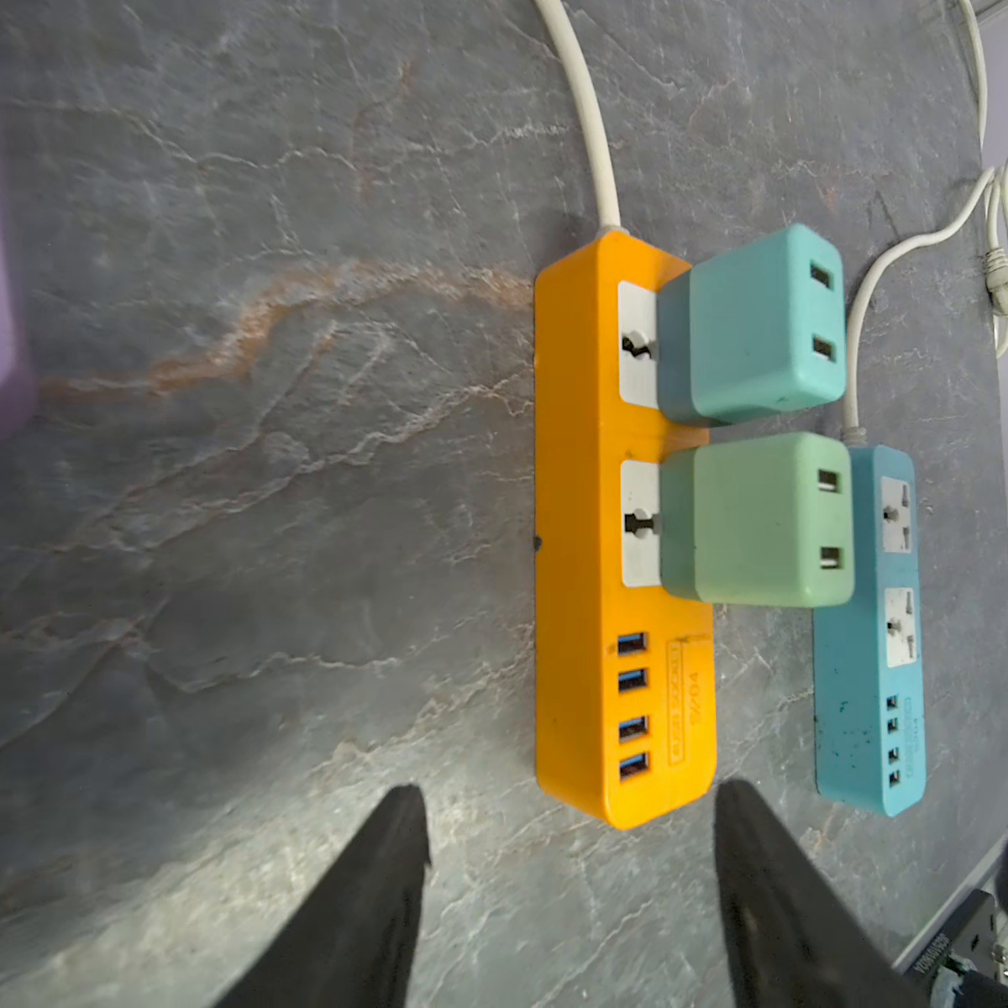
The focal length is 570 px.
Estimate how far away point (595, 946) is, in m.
0.184
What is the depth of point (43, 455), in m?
0.108
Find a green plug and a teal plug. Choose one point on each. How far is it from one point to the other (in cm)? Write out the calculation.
Green plug: pixel (761, 522), depth ≈ 14.3 cm
Teal plug: pixel (757, 321), depth ≈ 14.6 cm
Difference across the image ≈ 4.8 cm
Depth difference = 14.6 - 14.3 = 0.3 cm
Total distance = sqrt(difference across the image^2 + depth difference^2) = sqrt(4.8^2 + 0.3^2) = 4.8 cm
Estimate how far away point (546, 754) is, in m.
0.169
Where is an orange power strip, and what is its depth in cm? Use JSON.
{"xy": [580, 522], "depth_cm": 16.2}
